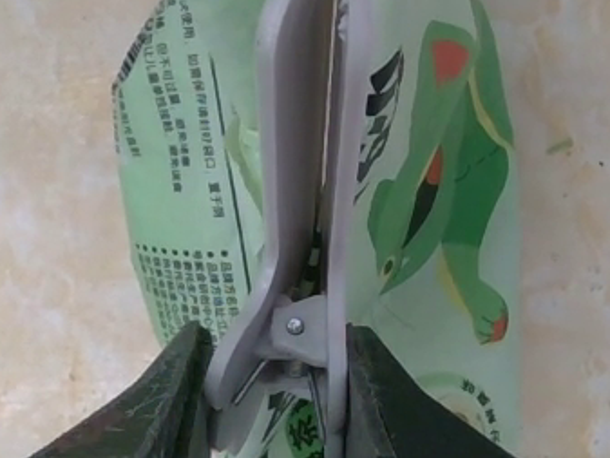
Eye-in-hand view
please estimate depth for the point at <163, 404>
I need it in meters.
0.100 meters
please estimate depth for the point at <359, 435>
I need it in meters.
0.107 meters
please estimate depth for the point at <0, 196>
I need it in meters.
0.291 meters
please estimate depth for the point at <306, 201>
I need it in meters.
0.131 meters
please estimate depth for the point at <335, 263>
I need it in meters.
0.129 meters
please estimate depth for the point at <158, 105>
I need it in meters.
0.212 meters
